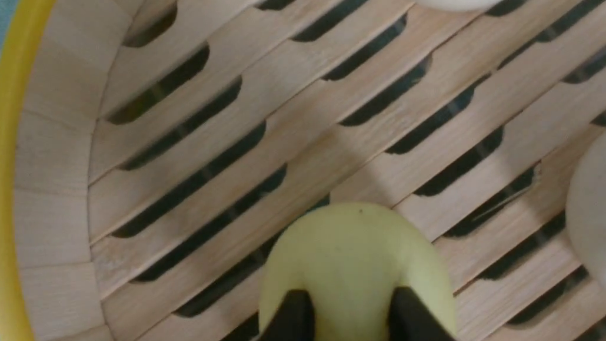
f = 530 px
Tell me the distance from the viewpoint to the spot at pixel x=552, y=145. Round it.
The spot at pixel x=552, y=145 sits about 0.14m away.
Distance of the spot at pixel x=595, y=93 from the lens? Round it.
The depth is 0.14m.
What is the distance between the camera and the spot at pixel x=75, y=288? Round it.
About 0.14m.
